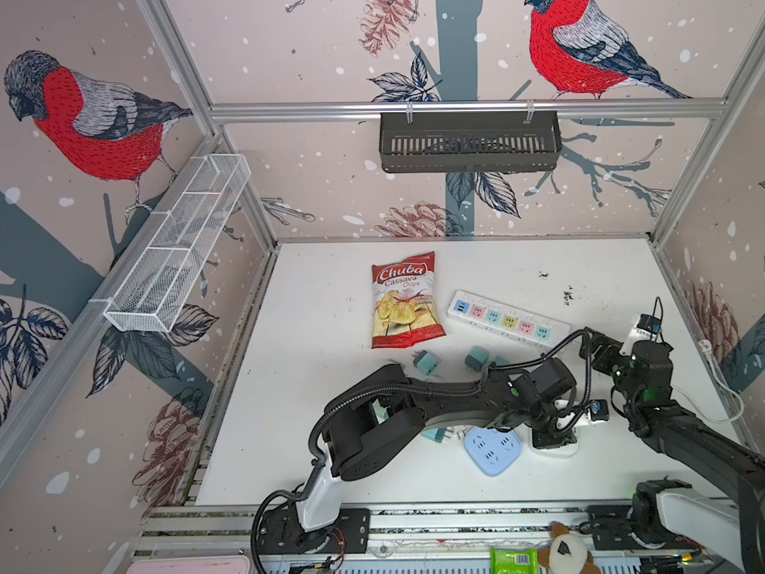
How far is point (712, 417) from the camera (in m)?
0.870
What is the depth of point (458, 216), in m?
1.226
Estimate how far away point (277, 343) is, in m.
1.016
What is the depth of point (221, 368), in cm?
102.5
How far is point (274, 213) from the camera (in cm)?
120.8
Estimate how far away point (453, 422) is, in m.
0.559
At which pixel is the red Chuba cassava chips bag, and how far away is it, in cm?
(405, 310), 100.9 cm
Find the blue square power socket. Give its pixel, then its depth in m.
(492, 451), 0.813 m
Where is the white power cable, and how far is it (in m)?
(706, 344), 1.020 m
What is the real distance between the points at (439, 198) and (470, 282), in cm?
26.1
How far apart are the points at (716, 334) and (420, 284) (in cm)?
75.0
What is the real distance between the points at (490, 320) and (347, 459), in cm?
58.9
